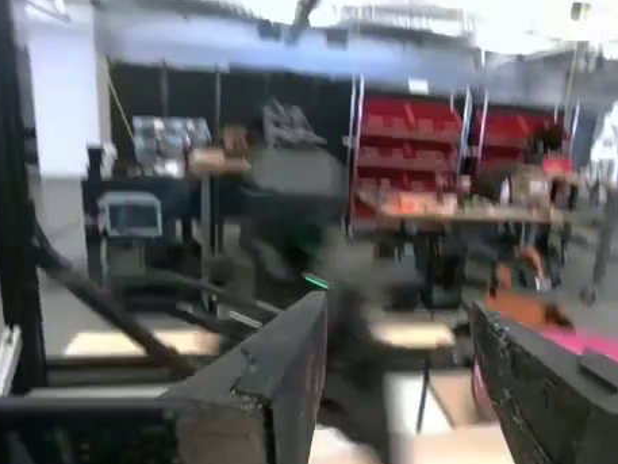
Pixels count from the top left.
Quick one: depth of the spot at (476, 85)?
4.31 metres.
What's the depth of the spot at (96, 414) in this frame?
0.04 metres.
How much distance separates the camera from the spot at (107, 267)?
2.63 metres.
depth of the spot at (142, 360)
0.74 metres.
